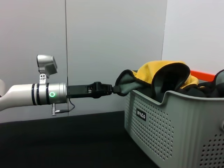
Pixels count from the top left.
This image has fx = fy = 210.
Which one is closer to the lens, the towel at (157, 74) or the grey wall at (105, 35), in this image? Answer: towel
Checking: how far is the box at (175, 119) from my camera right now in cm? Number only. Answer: 41.6
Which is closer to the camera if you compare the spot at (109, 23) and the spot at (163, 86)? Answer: spot at (163, 86)
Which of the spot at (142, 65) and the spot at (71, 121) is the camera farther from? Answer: spot at (142, 65)
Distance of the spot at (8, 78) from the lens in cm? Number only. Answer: 71.0
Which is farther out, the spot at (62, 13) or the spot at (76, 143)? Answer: spot at (62, 13)
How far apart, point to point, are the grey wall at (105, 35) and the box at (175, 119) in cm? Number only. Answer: 47.1
